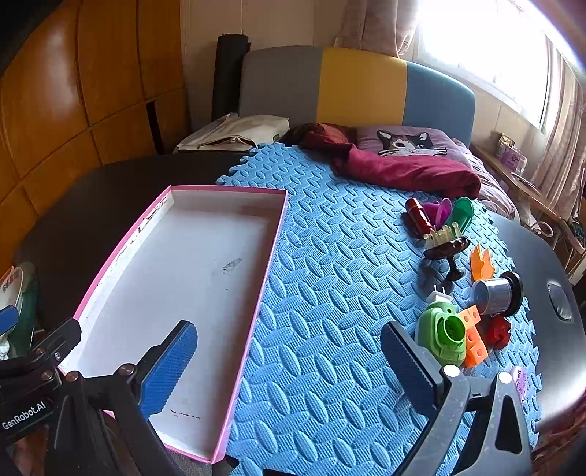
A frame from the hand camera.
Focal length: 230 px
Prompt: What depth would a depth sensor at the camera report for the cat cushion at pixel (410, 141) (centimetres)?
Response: 64.3

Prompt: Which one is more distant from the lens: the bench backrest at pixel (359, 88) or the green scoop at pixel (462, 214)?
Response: bench backrest

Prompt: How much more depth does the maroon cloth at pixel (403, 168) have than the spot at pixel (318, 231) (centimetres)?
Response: 8.1

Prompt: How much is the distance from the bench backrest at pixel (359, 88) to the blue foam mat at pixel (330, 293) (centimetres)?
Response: 93.0

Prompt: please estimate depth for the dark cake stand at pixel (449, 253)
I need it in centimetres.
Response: 21.1

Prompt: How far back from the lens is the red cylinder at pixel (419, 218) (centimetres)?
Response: 27.7

